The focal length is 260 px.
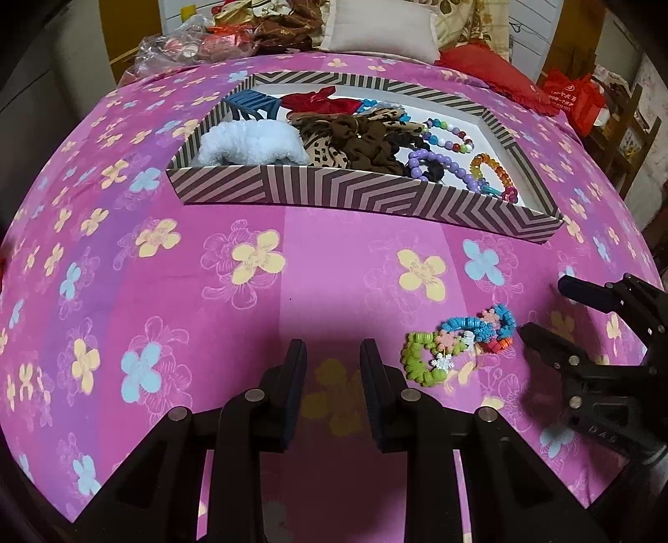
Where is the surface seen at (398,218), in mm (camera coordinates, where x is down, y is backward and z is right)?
(-46, -182, 48)

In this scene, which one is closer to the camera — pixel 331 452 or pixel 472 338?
pixel 331 452

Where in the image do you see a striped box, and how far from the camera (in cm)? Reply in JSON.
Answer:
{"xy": [334, 189], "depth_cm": 16.2}

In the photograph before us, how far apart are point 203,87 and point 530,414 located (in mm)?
623

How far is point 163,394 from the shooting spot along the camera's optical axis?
11.4 centimetres

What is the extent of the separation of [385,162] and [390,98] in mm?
185

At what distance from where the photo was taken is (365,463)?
0.352 ft

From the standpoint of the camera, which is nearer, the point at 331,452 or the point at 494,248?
the point at 331,452

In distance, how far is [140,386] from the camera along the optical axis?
113 mm

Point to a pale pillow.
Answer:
[379, 29]

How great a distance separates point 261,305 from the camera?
5.71 inches

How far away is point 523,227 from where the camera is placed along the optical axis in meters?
0.17

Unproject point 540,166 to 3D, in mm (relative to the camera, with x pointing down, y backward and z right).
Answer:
(-175, -268, 316)

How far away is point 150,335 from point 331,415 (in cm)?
12.1

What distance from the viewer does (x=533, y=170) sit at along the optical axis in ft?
0.62

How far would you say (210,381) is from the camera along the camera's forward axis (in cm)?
12.2

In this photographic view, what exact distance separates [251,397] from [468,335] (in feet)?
0.39

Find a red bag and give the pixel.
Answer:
[577, 97]

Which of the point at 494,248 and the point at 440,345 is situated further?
the point at 494,248

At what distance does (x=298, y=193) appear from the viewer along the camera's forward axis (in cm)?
16.8
